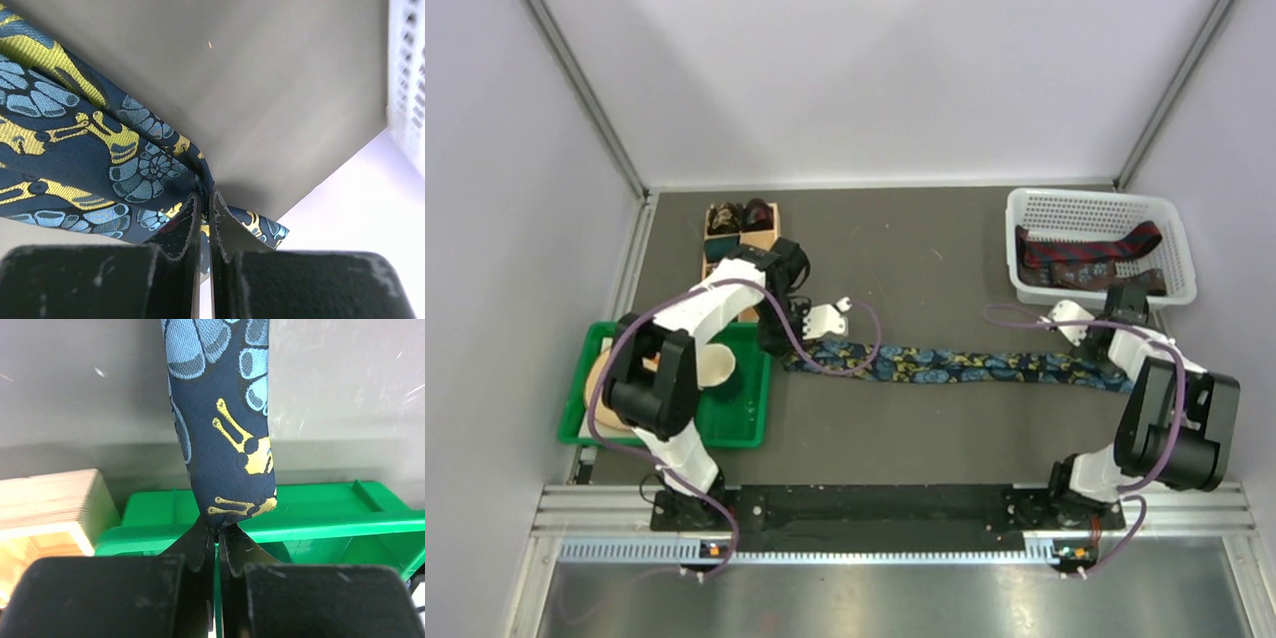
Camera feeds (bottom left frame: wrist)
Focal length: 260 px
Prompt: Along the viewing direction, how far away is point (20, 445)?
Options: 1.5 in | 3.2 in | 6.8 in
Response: 6.8 in

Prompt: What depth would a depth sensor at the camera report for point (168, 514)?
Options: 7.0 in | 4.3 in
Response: 7.0 in

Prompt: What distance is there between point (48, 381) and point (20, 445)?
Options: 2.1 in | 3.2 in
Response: 2.1 in

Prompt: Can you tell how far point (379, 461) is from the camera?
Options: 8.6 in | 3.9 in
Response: 8.6 in

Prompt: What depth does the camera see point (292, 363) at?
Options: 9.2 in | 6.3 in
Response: 6.3 in

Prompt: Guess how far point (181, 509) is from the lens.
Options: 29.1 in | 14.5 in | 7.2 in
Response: 7.2 in

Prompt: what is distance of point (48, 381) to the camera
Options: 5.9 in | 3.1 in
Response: 5.9 in

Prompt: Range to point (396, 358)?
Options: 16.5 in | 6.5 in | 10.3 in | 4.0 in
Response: 6.5 in

